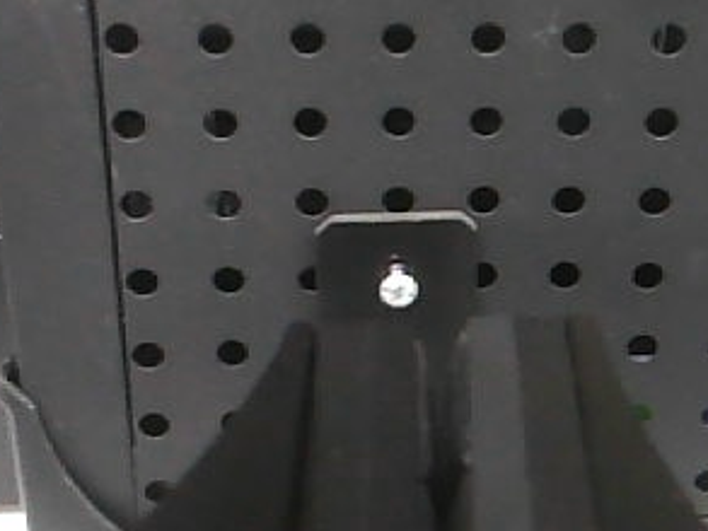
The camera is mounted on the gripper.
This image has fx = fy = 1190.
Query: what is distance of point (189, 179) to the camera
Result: 0.214 m
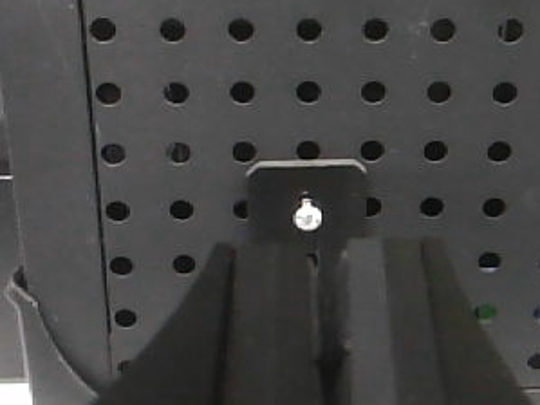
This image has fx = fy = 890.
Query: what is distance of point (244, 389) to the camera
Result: 0.085 m
